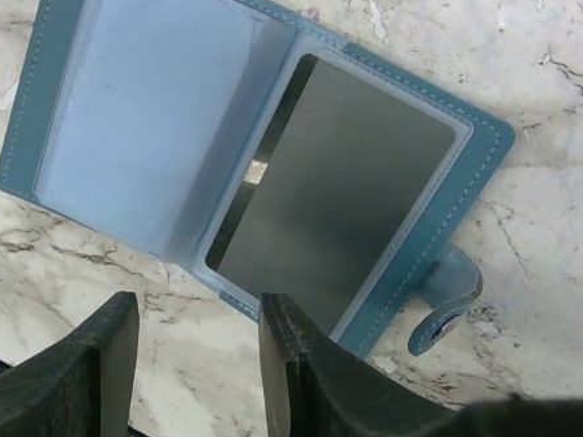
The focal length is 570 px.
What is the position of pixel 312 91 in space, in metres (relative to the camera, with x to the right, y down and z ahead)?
(0.006, -0.040, 0.183)

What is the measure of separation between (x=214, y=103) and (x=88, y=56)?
0.151 feet

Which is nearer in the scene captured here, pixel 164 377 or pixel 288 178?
pixel 288 178

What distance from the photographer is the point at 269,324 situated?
125mm

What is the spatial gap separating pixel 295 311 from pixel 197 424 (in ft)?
0.474

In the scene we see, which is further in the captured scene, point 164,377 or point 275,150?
point 164,377

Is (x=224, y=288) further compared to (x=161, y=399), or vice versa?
(x=161, y=399)

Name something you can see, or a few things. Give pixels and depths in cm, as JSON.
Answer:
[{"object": "grey card", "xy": [347, 211], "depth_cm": 19.1}, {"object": "card holder", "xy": [138, 114], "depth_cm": 19.1}]

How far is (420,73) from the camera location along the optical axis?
0.182 metres

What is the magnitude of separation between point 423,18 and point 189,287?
13.0 cm

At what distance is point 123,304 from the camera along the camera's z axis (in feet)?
0.419

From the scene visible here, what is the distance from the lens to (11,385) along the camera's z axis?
8.0 centimetres

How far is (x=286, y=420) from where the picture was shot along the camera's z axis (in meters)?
0.103

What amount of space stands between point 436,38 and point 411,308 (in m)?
0.089

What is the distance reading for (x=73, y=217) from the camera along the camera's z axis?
0.679ft

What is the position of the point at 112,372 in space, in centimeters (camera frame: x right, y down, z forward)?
(-3.6, 3.1, 10.8)

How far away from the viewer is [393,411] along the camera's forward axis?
0.238ft

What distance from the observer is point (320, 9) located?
185mm
